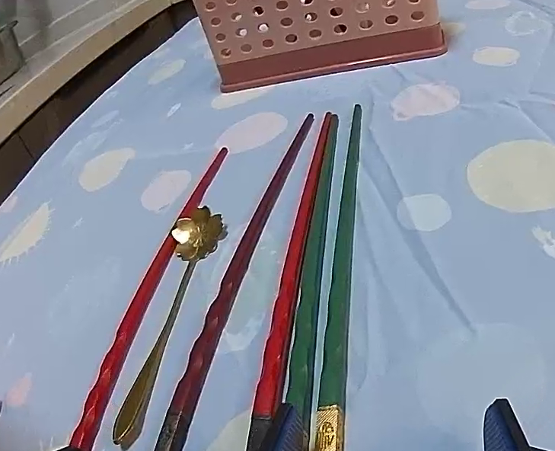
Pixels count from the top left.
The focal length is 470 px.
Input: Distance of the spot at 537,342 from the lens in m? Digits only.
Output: 0.129
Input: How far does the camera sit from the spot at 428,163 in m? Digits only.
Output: 0.219
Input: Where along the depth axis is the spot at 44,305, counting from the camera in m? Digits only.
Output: 0.246
